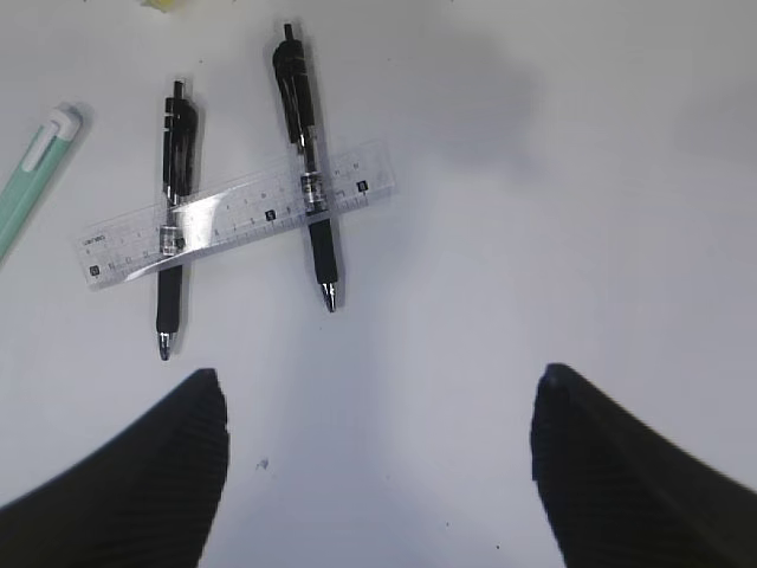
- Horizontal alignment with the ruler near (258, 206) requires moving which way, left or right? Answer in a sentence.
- From the hand's current position, the ruler near (258, 206) is to the left.
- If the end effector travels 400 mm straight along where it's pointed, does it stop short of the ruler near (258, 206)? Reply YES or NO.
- NO
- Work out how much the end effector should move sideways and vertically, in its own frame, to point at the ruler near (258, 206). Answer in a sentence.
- To line the gripper up with the ruler near (258, 206) in its own frame, it should move 57 mm left and 25 mm down.
